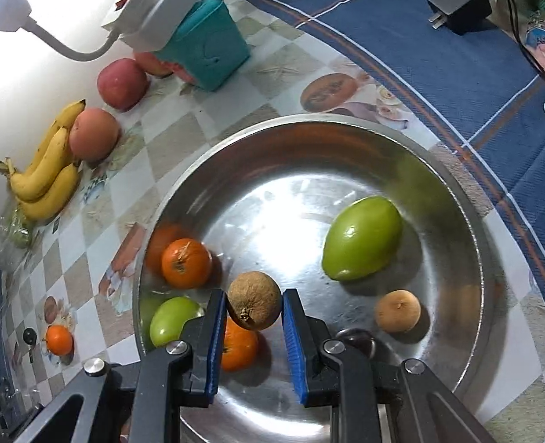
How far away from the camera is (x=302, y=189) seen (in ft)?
0.624

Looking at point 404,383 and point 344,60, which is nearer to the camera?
point 404,383

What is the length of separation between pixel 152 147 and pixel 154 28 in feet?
0.441

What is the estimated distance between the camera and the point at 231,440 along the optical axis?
13.2cm

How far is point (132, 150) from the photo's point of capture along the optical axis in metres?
0.282

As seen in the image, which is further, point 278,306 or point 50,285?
point 50,285

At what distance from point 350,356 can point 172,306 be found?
126mm

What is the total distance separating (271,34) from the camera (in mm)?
262

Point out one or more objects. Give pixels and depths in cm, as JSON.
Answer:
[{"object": "steel basin", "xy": [468, 207], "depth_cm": 11.7}, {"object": "rough brown fruit", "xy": [255, 299], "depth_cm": 11.0}]

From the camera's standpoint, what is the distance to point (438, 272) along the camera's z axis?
138mm

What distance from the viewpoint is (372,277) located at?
0.157 metres

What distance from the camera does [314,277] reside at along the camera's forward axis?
171mm

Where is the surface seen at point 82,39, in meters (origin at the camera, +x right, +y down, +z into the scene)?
(-0.278, -0.281, 0.260)

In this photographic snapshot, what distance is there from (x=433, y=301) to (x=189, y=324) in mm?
137

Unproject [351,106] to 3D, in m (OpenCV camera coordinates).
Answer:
(0.064, -0.092, 0.196)

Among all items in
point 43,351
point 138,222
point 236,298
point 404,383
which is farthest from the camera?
point 43,351

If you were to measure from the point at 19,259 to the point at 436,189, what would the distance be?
0.664 m

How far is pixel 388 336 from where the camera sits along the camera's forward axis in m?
0.143
